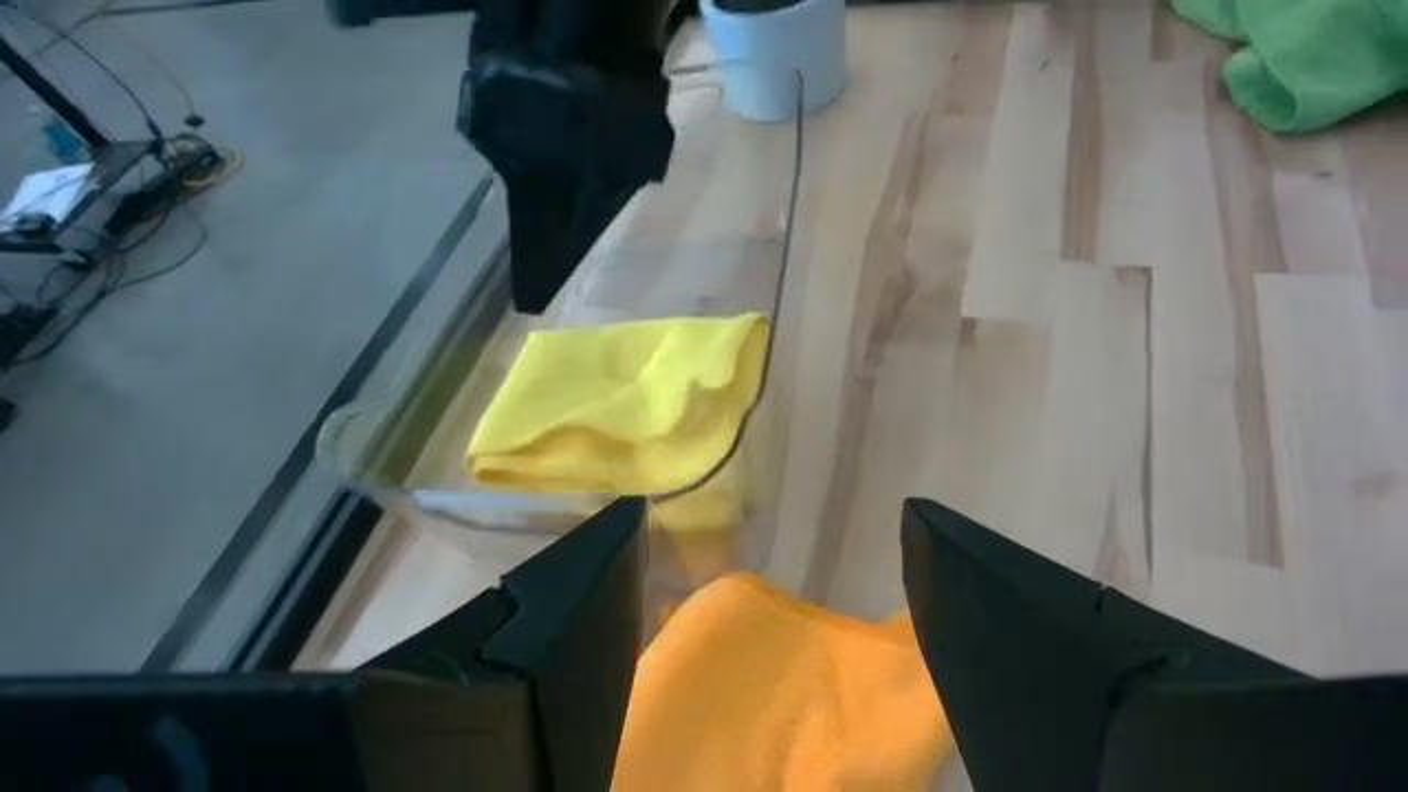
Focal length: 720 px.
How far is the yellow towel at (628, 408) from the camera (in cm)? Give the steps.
Real span ≈ 13.2 cm
Edges: (484, 415), (753, 402)
Span in pixels = √((753 - 484)² + (415 - 402)²) = 269 px
Depth = focal length × real span / span in pixels = 720 × 13.2 / 269 = 35.3 cm
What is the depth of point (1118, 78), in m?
0.447
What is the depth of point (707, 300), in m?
0.417
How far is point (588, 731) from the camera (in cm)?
7.5
